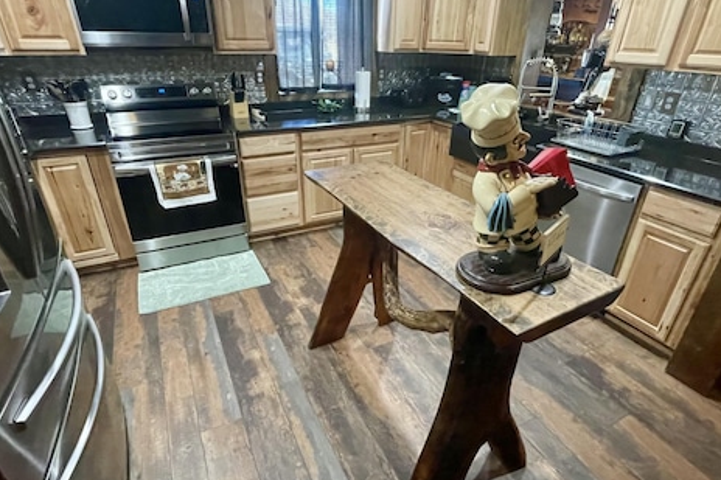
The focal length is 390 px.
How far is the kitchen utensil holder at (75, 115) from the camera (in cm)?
261.5
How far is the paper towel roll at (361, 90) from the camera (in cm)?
352.0
